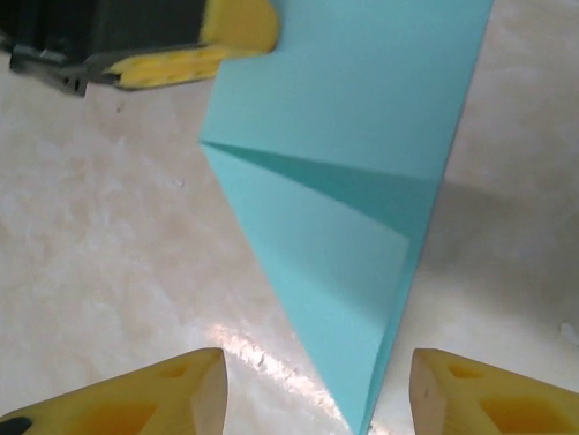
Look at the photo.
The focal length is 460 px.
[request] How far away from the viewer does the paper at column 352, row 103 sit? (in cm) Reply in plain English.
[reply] The z-distance from the camera to the paper at column 352, row 103 is 18.6 cm.
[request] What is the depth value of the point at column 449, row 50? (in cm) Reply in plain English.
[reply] The distance between the lens and the point at column 449, row 50 is 17.8 cm.
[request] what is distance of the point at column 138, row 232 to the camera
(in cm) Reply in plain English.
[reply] Looking through the camera, the point at column 138, row 232 is about 23.4 cm away.
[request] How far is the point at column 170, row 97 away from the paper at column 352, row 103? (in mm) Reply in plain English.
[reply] The distance from the point at column 170, row 97 to the paper at column 352, row 103 is 99 mm.
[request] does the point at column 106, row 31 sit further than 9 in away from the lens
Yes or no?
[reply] no
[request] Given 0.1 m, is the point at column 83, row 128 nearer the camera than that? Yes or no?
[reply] no
